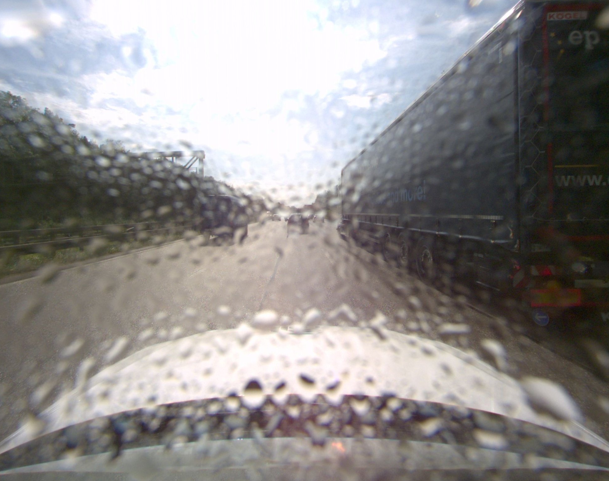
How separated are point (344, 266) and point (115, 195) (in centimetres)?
6113

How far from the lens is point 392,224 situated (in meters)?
8.27

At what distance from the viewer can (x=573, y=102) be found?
10.2 ft

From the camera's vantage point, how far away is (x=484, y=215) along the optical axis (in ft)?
14.4

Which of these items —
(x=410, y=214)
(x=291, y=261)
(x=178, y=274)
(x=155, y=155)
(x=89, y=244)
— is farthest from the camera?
(x=155, y=155)

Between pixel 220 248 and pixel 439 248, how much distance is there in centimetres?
1021

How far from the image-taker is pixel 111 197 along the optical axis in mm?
54493

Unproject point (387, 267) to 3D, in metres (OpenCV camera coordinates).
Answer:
(2.27, 0.72, 8.55)

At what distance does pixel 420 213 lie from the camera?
6.45 m

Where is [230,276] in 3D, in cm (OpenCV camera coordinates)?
(-188, 88, 760)

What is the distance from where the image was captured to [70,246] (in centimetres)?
1025

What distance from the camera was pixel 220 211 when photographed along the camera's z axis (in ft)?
52.6

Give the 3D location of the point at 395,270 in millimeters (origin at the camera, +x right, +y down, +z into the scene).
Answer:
(2420, 763, 8257)

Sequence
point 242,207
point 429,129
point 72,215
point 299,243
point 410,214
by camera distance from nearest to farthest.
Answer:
1. point 429,129
2. point 410,214
3. point 299,243
4. point 242,207
5. point 72,215

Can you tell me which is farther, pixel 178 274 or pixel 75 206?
pixel 75 206

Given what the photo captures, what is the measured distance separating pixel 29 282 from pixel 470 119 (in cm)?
971

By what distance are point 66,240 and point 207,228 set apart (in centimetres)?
630

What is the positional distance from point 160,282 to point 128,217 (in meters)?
60.7

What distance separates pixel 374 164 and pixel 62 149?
51655 mm

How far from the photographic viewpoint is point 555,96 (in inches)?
121

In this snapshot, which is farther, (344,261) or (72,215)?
(72,215)

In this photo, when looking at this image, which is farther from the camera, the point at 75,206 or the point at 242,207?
the point at 75,206

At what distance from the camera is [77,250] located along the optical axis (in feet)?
37.8
